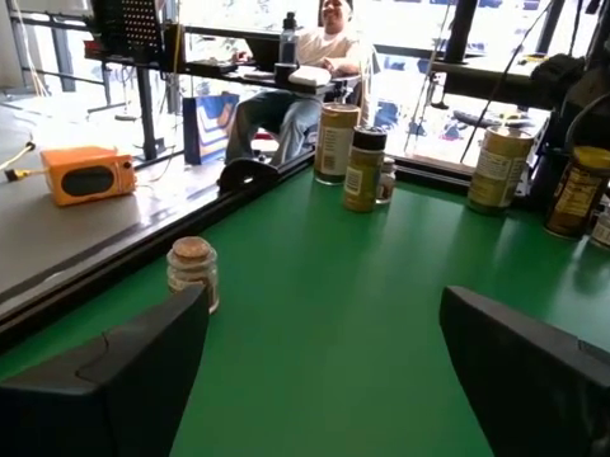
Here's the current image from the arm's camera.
Question: Judging by depth only, is pixel column 264, row 104 nearer to the viewer than pixel column 449, row 405?
Answer: No

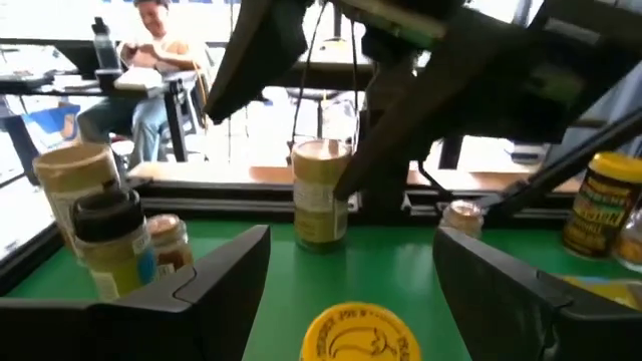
Question: Judging by depth only, is pixel column 322, row 87 nearer to the viewer than pixel column 367, row 290?
Answer: No

